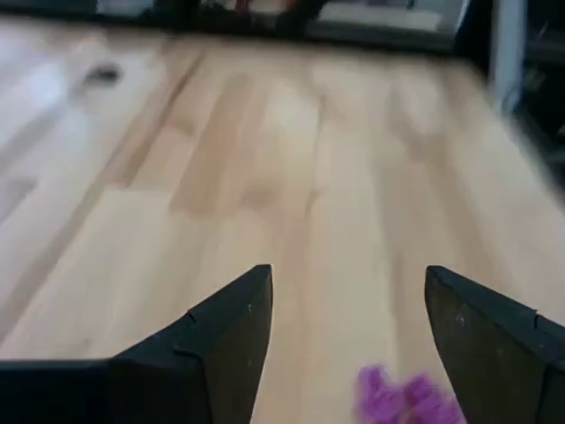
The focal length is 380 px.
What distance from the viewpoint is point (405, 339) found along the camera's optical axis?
0.598 ft

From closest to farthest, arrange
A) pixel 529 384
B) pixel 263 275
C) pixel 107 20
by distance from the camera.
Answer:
pixel 529 384
pixel 263 275
pixel 107 20

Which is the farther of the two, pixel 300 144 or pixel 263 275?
pixel 300 144

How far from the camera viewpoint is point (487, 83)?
418 millimetres

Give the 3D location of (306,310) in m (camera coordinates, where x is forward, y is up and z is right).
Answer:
(0.194, -0.050, 0.013)

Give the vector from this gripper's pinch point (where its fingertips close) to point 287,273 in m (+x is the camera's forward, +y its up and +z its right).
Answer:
(0.103, -0.014, -0.016)

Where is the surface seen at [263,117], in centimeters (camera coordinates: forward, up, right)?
(33.6, 8.3, -1.6)

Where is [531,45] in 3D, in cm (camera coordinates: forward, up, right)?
(44.7, 20.8, 31.0)

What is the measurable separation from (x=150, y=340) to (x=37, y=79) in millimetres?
391

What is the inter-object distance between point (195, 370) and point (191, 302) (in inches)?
5.72

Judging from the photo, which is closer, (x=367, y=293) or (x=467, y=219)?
(x=367, y=293)

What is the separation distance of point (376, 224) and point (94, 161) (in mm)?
200

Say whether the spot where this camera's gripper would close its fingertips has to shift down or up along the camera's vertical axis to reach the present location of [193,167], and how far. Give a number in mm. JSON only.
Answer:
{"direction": "up", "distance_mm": 52}

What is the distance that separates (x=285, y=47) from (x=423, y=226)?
1.025ft

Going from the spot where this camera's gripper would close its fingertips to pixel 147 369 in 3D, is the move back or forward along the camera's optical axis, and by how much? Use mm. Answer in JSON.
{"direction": "back", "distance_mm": 65}

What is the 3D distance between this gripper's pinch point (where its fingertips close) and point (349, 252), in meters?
0.118

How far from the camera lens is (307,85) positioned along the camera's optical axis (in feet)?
1.279

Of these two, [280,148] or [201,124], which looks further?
[201,124]

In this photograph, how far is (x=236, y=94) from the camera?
1.200 feet

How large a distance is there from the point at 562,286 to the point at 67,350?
26.0 cm

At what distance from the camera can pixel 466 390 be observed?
0.261 ft

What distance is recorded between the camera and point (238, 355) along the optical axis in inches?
2.94

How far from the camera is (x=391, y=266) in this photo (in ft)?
0.709

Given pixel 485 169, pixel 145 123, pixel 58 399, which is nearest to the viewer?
pixel 58 399

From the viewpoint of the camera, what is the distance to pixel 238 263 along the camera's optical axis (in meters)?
0.216

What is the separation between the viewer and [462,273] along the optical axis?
8.41 inches

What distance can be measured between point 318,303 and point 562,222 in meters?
0.188
